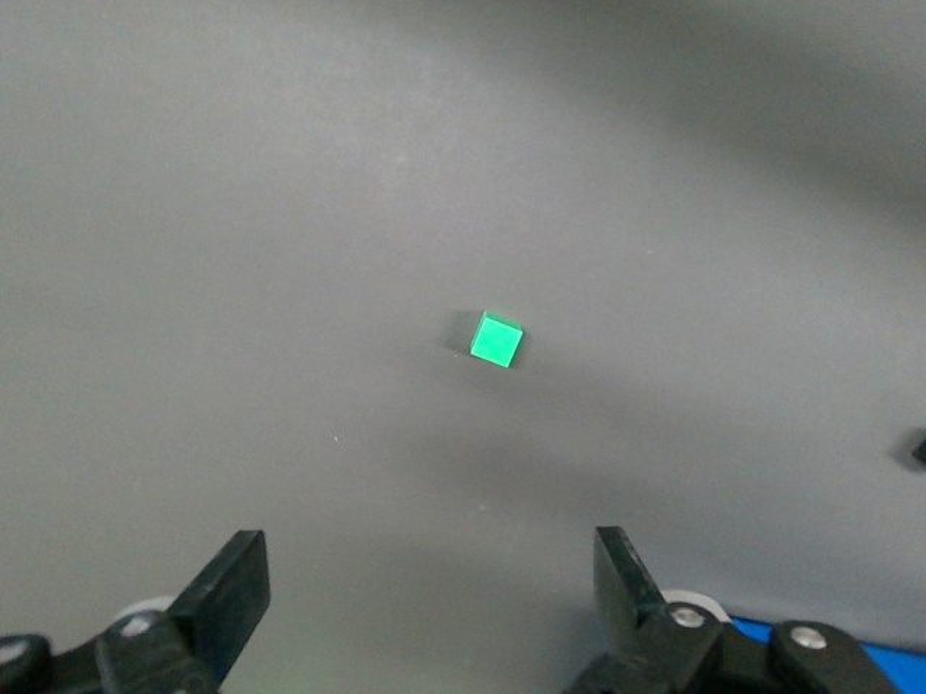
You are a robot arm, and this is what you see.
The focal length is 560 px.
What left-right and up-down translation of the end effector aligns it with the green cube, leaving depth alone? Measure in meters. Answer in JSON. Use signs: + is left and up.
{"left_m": -0.035, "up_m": 0.046}
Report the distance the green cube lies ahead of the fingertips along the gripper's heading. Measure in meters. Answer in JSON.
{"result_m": 0.331}
